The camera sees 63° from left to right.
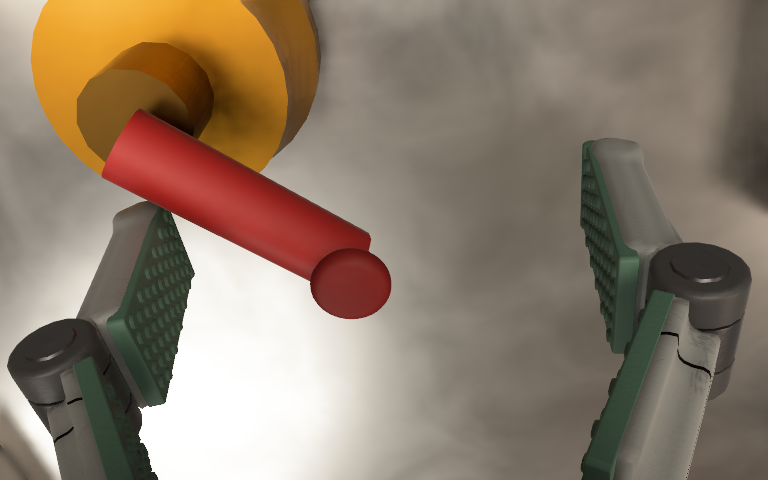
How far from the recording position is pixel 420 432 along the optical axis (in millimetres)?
303

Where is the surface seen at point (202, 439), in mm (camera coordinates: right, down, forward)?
(-89, 98, 305)

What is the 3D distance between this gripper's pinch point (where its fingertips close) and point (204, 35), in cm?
6.5

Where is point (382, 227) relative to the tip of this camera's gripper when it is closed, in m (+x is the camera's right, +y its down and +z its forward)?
(0.002, 0.000, 0.079)

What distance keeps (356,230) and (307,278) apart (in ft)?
0.056

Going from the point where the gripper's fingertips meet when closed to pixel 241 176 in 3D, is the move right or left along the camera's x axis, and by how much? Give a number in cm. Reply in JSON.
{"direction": "left", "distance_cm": 3.1}

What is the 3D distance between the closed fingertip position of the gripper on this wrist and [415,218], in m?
0.079

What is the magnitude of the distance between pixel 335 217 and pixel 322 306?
0.022 meters

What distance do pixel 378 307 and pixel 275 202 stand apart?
3.6cm

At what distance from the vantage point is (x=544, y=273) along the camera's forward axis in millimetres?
250

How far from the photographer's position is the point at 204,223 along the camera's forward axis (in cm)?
14.5

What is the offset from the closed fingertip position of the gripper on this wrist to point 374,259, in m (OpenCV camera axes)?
(0.000, 0.009, -0.010)

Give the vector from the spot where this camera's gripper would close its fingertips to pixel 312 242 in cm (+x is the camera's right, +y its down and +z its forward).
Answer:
(-1.5, 0.5, -1.0)

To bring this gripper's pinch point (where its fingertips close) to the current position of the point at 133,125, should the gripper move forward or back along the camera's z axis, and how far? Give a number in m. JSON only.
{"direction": "back", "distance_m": 0.023}

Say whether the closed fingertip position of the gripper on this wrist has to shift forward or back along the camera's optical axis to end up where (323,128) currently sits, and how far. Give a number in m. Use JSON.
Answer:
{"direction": "forward", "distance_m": 0.057}

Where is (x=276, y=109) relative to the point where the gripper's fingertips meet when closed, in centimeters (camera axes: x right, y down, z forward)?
(-2.8, -3.1, 1.3)

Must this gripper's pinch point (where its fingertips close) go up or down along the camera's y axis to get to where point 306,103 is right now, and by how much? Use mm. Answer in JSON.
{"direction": "up", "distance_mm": 38}

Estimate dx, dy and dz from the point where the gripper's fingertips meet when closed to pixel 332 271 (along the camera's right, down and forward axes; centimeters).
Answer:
(-1.0, 1.2, -1.1)

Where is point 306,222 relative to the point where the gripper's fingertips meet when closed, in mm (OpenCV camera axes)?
(-16, 0, -10)

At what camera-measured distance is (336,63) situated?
7.99 inches
